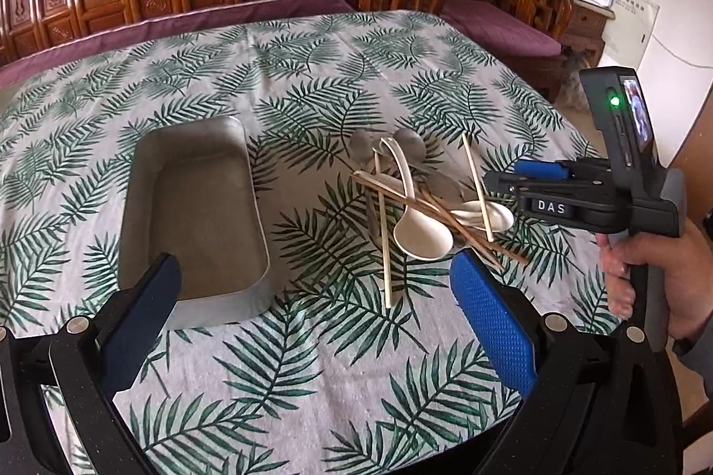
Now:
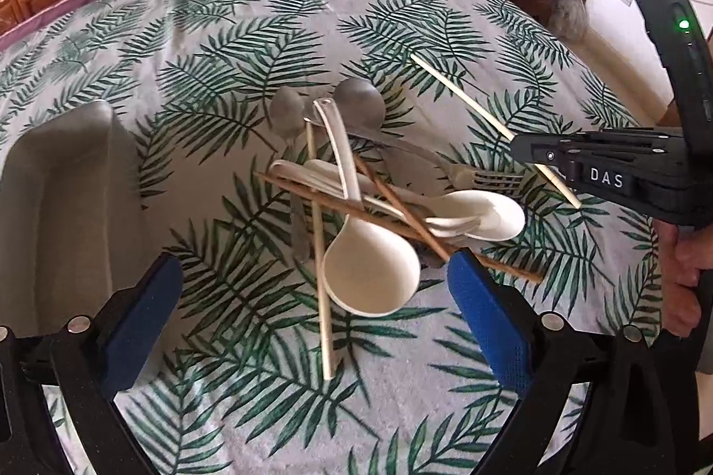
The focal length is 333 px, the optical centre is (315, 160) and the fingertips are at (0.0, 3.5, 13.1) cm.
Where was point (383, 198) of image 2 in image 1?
[428, 201]
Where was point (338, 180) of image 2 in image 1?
[400, 185]
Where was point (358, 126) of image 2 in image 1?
[409, 159]
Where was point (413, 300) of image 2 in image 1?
[446, 264]
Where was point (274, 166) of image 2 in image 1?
[355, 174]
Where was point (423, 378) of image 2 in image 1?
[452, 312]
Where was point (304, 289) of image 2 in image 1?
[376, 253]
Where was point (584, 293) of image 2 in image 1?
[560, 275]
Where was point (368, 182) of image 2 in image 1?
[417, 192]
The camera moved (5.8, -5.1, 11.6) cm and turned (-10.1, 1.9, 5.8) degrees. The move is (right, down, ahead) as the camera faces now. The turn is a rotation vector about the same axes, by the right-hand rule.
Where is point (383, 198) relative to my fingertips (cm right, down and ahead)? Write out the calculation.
In image 1: (428, 201)
Lens distortion: small
Corrected for the turn = (428, 201) rotated by (10.1, -1.9, -5.8) degrees = (416, 131)
Shift in y = 131 - 198 = -67 px
Pixels from centre = 131 - 160 = -29 px
Depth = (focal length * move down - pixels from centre * move ahead) / shift = (333 * (-5.1) - (-29) * 11.6) / (-67) = (-1698.3 - (-336.4)) / (-67) = -1361.9 / (-67) = 20.3 cm
Right of the camera = (x - centre x) * depth / focal length = (383 - 315) * 20.3 / 333 = 4.1 cm
Down from the camera = (y - centre y) * depth / focal length = (198 - 160) * 20.3 / 333 = 2.3 cm
From the fingertips = (right, down, depth) - fingertips = (4.1, 2.3, 20.3) - (0.0, 3.5, 13.1) = (4.1, -1.2, 7.2) cm
Would the fingertips close on that exact spot? no
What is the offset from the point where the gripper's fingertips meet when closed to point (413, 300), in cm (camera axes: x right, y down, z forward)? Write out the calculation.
In image 1: (446, 264)
Lens distortion: noticeable, but triangulation still works here
Corrected for the turn = (446, 264) rotated by (10.1, -1.9, -5.8) degrees = (436, 189)
Shift in y = 189 - 300 = -111 px
Pixels from centre = 189 - 160 = 29 px
Depth = (focal length * move down - pixels from centre * move ahead) / shift = (333 * (-5.1) - 29 * 11.6) / (-111) = (-1698.3 - 336.4) / (-111) = -2034.7 / (-111) = 18.3 cm
Right of the camera: about 6.0 cm
Down from the camera: about 8.5 cm
From the fingertips = (right, down, depth) - fingertips = (6.0, 8.5, 18.3) - (0.0, 3.5, 13.1) = (6.0, 5.0, 5.2) cm
Would the fingertips close on that exact spot? no
